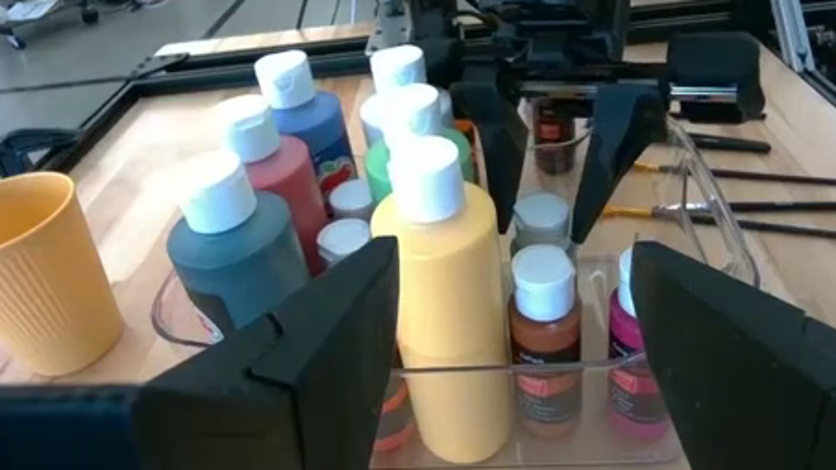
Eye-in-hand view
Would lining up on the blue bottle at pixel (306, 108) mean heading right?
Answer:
no
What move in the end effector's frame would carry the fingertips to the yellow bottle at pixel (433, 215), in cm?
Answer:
left: 2.1 centimetres; down: 4.0 centimetres; forward: 10.5 centimetres
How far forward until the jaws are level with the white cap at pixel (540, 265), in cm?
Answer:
13.0 centimetres
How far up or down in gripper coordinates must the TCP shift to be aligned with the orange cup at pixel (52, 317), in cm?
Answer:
down: 14.7 centimetres
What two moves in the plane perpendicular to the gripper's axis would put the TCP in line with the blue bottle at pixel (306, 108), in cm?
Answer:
left: 9.3 centimetres; down: 2.7 centimetres
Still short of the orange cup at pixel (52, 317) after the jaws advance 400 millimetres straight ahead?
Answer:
no
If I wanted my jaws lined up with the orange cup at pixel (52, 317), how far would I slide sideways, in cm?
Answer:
left: 24.7 centimetres
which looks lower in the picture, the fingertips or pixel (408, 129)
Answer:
the fingertips
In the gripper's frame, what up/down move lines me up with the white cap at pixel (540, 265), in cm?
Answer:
down: 7.5 centimetres
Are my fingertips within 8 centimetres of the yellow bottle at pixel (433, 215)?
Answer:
no
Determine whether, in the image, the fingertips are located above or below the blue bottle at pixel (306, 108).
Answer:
below
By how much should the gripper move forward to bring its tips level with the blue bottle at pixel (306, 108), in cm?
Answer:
21.0 centimetres
